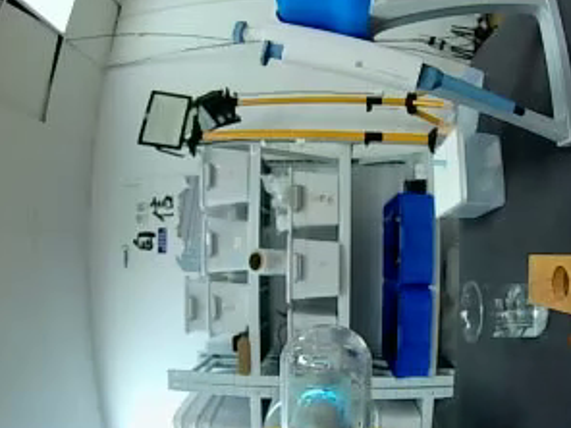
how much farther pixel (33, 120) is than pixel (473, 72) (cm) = 146
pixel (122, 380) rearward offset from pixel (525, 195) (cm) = 203
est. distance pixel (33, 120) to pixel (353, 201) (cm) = 195
